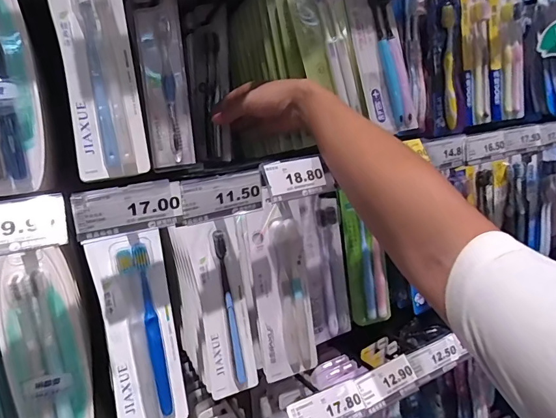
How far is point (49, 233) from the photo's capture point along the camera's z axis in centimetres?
30.0

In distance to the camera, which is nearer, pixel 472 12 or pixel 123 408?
pixel 123 408

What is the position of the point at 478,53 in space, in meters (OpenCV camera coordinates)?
(0.337, -0.261, 0.639)

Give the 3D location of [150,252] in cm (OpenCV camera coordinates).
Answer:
(-13.1, 4.3, 39.8)

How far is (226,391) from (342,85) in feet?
1.318

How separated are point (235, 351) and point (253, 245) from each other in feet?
0.410

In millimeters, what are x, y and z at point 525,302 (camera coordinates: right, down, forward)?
(144, 54, 231)

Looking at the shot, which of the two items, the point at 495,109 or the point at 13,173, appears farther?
the point at 495,109

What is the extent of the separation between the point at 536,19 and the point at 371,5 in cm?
39.5

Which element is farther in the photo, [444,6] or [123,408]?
[444,6]

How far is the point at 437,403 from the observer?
2.191ft

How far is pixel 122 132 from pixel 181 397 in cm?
29.1

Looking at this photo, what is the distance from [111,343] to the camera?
1.293 feet

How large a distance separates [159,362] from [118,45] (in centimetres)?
33.0

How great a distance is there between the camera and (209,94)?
1.961ft

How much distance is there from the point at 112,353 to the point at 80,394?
0.174 ft

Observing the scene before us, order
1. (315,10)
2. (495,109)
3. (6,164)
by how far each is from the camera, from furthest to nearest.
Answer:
(495,109) → (315,10) → (6,164)

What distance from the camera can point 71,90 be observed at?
37.9 cm

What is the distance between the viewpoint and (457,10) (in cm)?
57.5

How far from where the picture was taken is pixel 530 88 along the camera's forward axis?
0.704 meters

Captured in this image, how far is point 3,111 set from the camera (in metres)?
0.340

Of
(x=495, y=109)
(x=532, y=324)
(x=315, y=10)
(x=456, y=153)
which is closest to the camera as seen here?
(x=532, y=324)

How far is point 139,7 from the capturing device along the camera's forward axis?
0.491 metres
